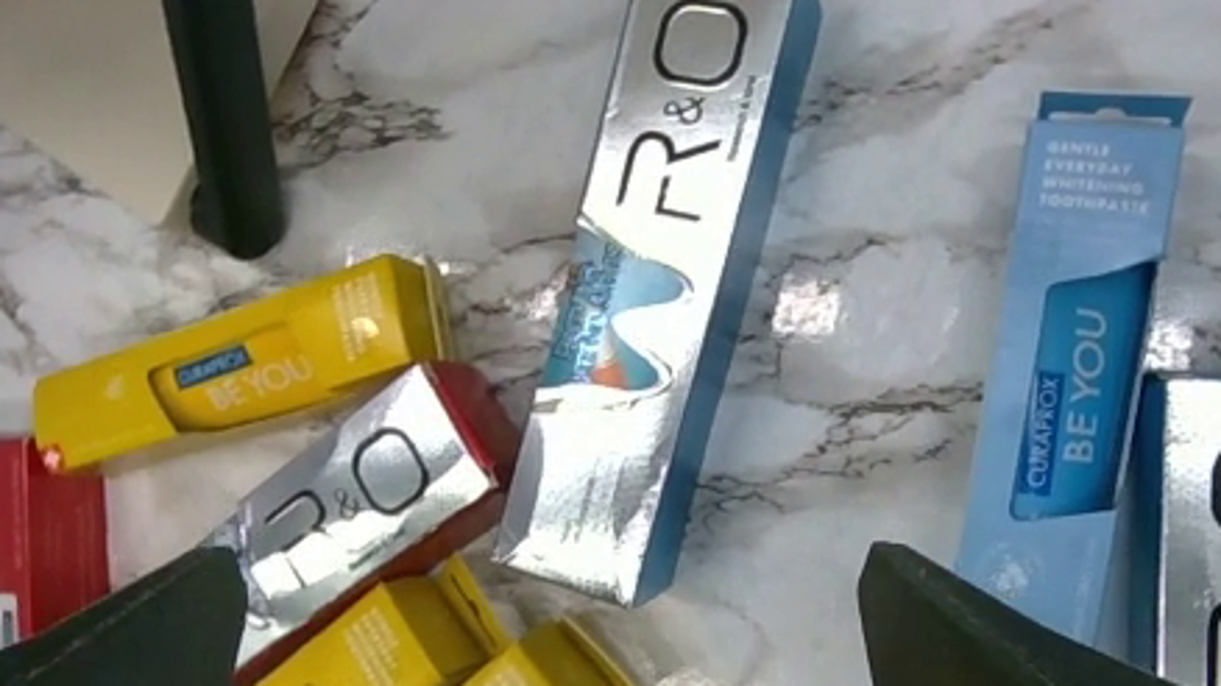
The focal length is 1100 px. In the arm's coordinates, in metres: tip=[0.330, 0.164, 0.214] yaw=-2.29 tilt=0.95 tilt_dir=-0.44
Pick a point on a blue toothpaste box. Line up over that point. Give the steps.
Blue toothpaste box: at (1105, 154)
Going straight down, the gripper lands at: (806, 507)
Offset right in the picture: about 0.082 m
Offset up in the picture: about 0.090 m
Picture right, in the arm's axes = (cos(yaw), sin(yaw)) = (cos(-2.29), sin(-2.29)) = (-0.659, -0.752)
Picture up, in the arm's axes = (-sin(yaw), cos(yaw)) = (0.752, -0.659)
Move = offset right * picture right + offset up * picture up = 0.082 * (-0.659, -0.752) + 0.090 * (0.752, -0.659) = (0.014, -0.121) m
Goal = tip + move = (0.330, 0.164) + (0.014, -0.121) = (0.344, 0.043) m
Length of the move = sqrt(0.014^2 + (-0.121)^2) = 0.122 m
Lined up to begin with (within 0.02 m)? 0.122 >= 0.02, so no
